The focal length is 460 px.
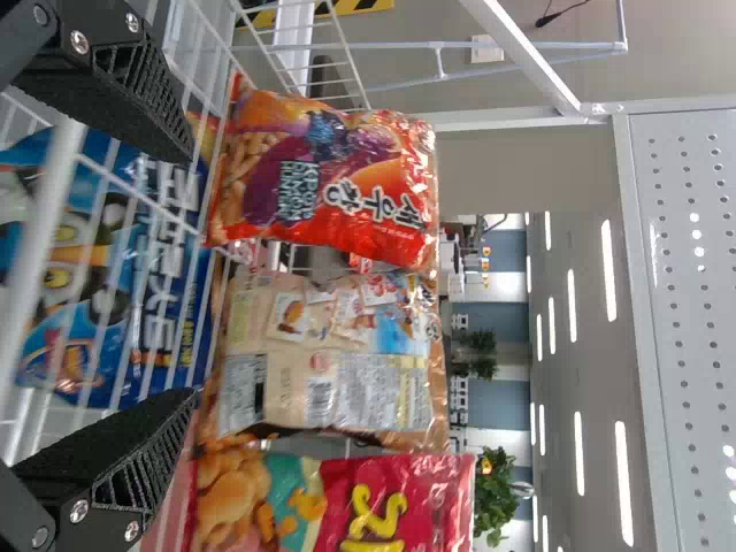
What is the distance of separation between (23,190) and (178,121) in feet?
1.054

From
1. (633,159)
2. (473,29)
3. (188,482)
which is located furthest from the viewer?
(473,29)

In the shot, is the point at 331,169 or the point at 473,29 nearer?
the point at 331,169

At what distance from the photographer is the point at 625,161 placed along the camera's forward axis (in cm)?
42.8

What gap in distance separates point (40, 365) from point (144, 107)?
325 millimetres

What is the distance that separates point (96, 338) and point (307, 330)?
17.2 cm

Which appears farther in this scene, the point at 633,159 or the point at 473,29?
the point at 473,29

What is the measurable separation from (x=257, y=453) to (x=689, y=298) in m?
0.374

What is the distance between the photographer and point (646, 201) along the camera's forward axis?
410 mm

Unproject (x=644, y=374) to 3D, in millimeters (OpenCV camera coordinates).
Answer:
(221, 83, 366)

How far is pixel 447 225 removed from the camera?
27.633 feet

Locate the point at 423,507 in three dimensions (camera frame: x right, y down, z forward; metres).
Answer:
(0.038, 0.175, 0.336)

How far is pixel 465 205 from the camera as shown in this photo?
6.954 ft

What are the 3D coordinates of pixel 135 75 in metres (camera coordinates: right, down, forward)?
(-0.064, -0.053, 0.121)

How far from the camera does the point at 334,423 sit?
13.72 inches

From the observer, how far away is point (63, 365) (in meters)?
0.359

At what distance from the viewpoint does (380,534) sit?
1.053 ft

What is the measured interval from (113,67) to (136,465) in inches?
4.10

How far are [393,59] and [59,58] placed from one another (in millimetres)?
1853

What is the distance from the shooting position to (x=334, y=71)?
1.265 m

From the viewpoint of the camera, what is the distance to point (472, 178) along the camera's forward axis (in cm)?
193.8

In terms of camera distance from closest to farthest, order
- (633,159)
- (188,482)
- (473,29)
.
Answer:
(188,482), (633,159), (473,29)
